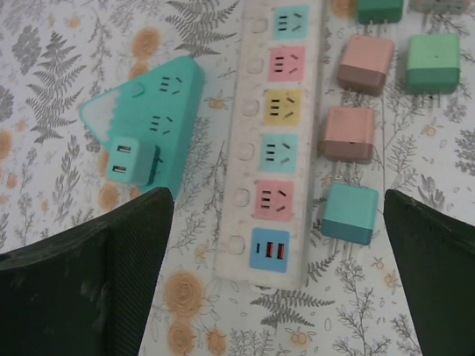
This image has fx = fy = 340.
<question>Say the teal plug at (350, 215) is blown leftward. Does it drift toward the edge or the middle of the image?</question>
<answer>the middle</answer>
<question>If I stand where the camera is, which way do I move my hand to go from the white power strip to the teal plug, right or left?</question>
<answer>right</answer>
